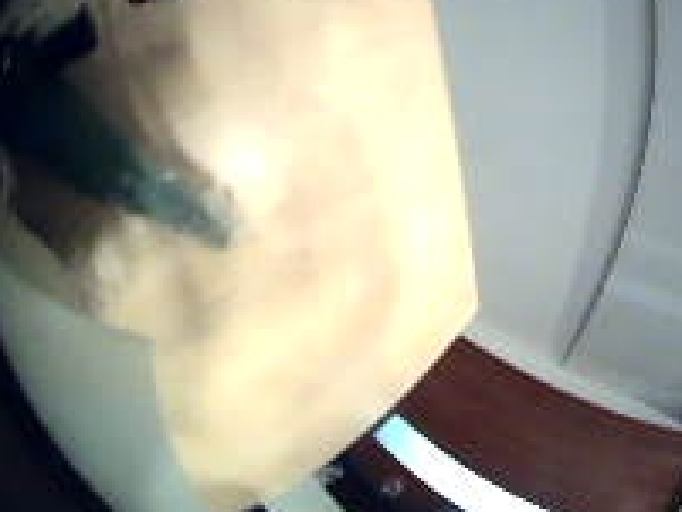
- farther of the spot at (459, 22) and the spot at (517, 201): The spot at (517, 201).
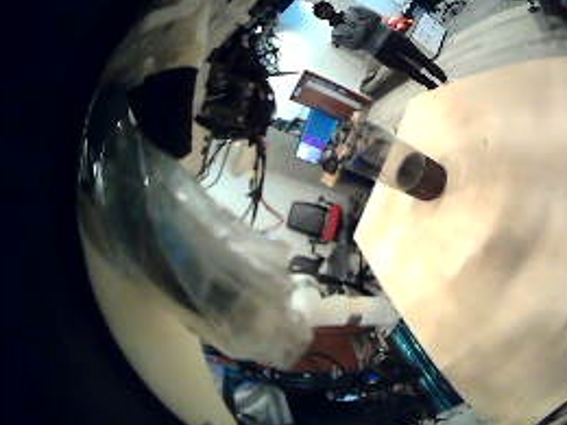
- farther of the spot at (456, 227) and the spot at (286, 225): The spot at (286, 225).
